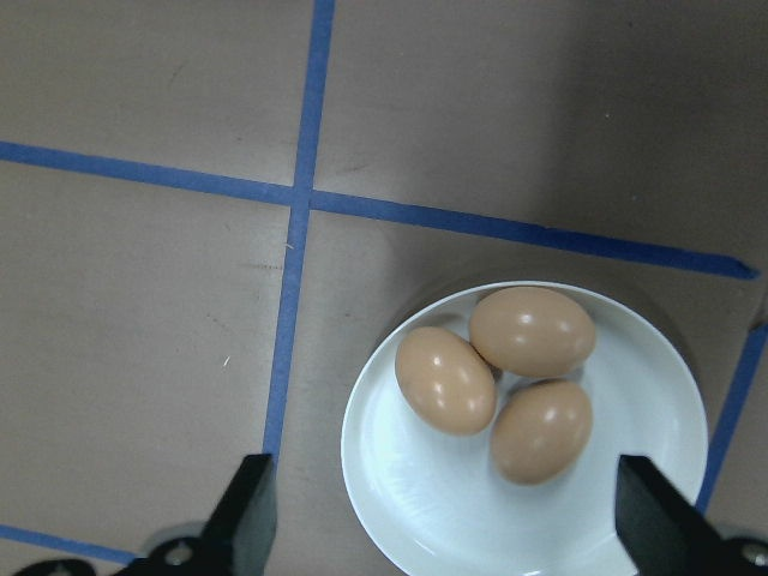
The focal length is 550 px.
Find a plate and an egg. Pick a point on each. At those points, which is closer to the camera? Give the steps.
Plate: at (430, 498), depth ~ 30.9 cm
Egg: at (444, 378), depth ~ 25.3 cm
Comparison: 25.3 < 30.9
Answer: egg
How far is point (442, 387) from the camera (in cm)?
25.3
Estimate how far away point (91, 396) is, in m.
0.32
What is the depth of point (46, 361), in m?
0.32
